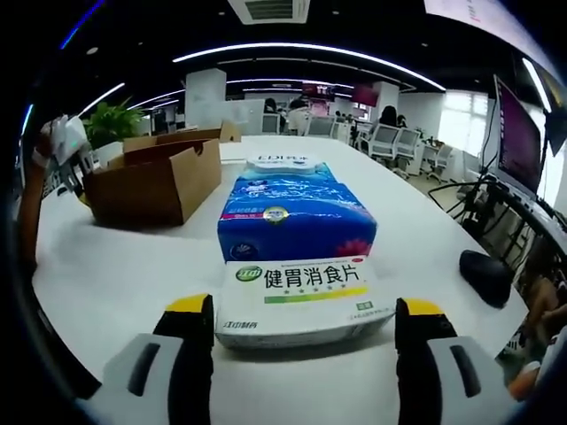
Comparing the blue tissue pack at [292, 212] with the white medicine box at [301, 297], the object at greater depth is the blue tissue pack.
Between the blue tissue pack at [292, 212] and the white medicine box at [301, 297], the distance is 7 cm.
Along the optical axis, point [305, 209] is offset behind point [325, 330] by 6 cm.
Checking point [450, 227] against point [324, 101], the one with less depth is point [450, 227].
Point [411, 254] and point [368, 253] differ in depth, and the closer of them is point [368, 253].
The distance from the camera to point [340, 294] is 11 cm.
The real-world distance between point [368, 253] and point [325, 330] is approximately 9 cm.
